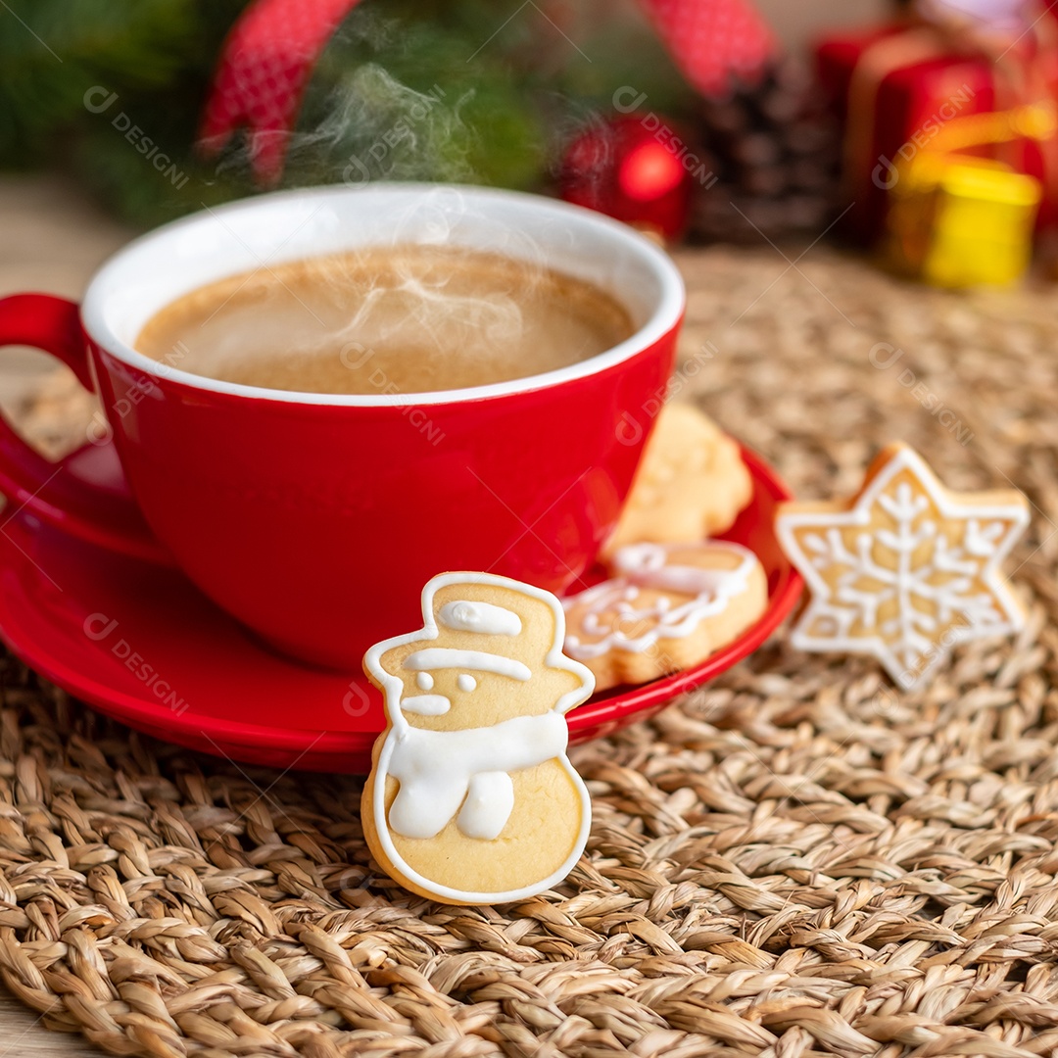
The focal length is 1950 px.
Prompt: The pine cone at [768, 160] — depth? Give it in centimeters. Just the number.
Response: 50.5

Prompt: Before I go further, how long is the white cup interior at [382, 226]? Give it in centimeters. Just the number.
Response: 10.3

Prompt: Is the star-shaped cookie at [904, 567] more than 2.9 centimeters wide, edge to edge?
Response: Yes

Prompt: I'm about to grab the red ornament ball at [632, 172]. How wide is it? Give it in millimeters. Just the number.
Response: 34

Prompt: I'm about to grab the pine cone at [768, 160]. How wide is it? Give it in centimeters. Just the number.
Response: 4.8

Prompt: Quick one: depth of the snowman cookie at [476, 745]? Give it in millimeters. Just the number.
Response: 293

